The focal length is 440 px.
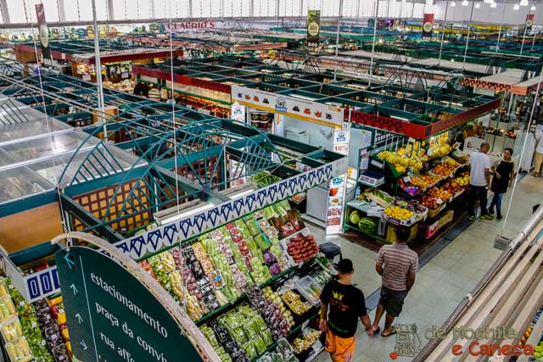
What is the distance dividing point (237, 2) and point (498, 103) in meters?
28.0

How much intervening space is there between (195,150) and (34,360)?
10.9ft

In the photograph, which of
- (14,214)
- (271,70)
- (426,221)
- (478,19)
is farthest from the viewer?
(478,19)

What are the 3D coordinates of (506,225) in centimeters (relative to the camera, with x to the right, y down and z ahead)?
(527, 99, 980)

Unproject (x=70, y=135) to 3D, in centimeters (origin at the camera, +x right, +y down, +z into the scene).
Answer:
(-301, -69, 657)

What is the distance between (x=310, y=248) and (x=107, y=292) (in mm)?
4794

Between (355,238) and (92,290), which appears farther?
(355,238)

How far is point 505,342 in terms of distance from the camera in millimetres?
2129

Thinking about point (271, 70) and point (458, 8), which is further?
point (458, 8)

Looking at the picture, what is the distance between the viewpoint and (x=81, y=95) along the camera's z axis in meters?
9.10

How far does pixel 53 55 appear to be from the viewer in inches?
645

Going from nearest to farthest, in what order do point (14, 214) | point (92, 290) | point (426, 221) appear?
point (92, 290) → point (14, 214) → point (426, 221)

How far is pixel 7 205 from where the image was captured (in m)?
4.17

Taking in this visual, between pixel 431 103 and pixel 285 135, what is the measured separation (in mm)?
3527

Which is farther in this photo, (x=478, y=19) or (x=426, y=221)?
(x=478, y=19)

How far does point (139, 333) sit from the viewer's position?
5.58ft

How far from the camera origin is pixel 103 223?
3.85 meters

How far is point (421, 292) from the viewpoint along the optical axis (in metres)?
7.34

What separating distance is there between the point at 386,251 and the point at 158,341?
4447mm

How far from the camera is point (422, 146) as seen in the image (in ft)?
32.7

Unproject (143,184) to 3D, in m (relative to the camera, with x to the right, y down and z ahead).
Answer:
(-1.73, 0.05, 5.92)

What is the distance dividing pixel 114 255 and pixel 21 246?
3.85 meters

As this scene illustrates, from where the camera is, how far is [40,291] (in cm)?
326
